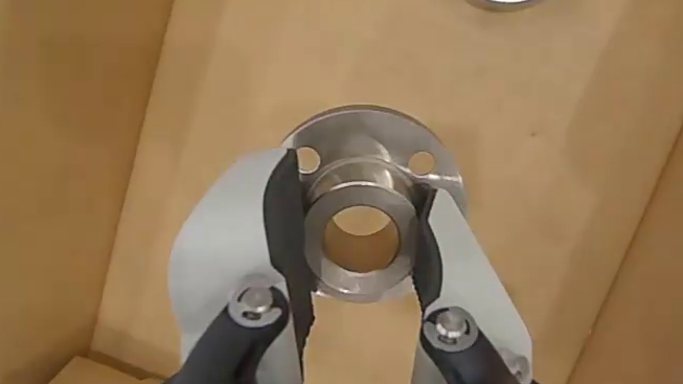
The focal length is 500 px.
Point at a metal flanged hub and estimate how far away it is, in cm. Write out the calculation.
Position in the image: (372, 164)
Endpoints: (362, 105), (398, 292)
Size in pixels = √((398 − 362)² + (292 − 105)²) = 190 px
Physical size ≈ 5.0 cm
Depth = focal length × physical size / size in pixels = 500 × 5.0 / 190 = 13.2 cm
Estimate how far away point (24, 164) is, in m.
0.176
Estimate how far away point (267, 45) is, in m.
0.197
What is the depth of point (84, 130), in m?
0.190
